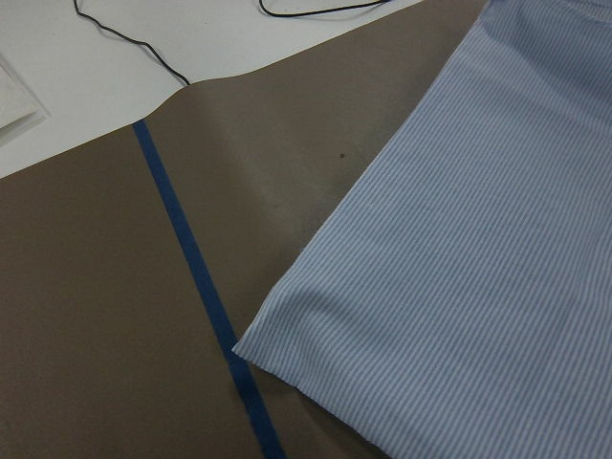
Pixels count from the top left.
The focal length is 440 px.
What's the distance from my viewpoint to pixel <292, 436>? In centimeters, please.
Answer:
22 centimeters.
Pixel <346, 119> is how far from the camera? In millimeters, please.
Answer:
329 millimeters.
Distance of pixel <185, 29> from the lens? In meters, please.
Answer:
0.59 meters.
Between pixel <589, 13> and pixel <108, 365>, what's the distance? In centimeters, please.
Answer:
40 centimeters.
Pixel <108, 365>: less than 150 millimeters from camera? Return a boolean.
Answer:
False
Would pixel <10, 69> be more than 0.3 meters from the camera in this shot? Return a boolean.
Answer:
True
